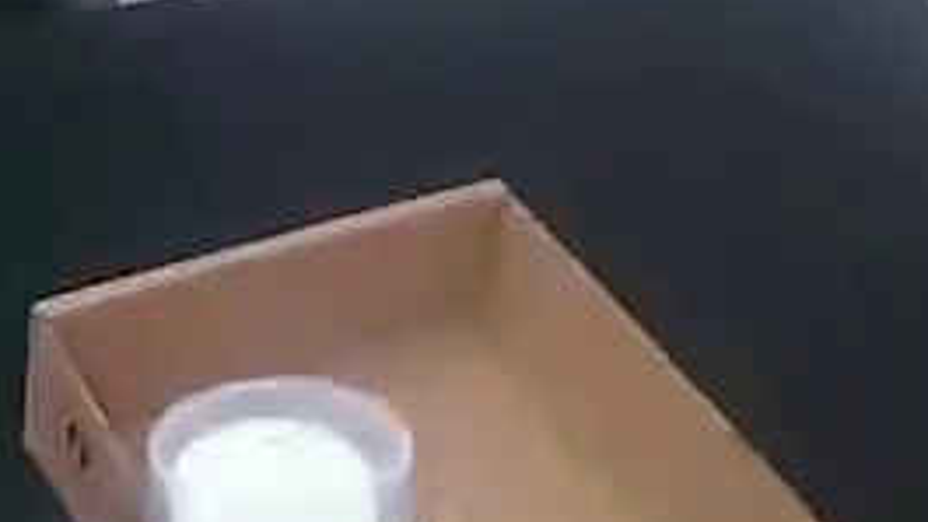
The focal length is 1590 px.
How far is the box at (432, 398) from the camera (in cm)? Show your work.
Real size ≈ 21.4 cm
Edge pixels: (36, 309), (781, 477)
Size in the image = √((781 - 36)² + (477 - 309)²) = 764 px
Depth = focal length × real size / size in the image = 1590 × 21.4 / 764 = 44.5 cm
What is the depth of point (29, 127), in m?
0.558
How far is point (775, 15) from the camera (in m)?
0.699
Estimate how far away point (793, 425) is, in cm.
52.2
